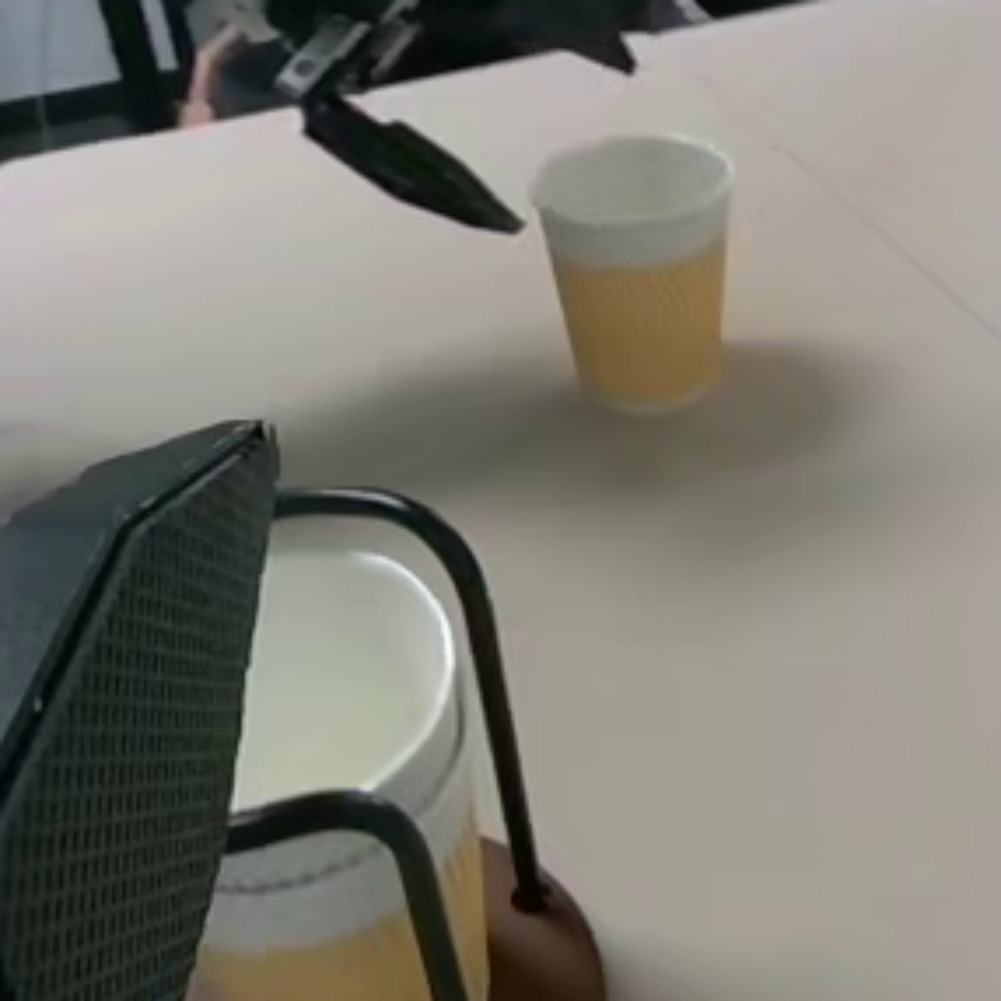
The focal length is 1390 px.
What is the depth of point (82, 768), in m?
0.068
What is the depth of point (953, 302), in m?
0.540
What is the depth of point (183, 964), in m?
0.082
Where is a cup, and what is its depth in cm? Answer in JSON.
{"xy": [659, 337], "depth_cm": 48.2}
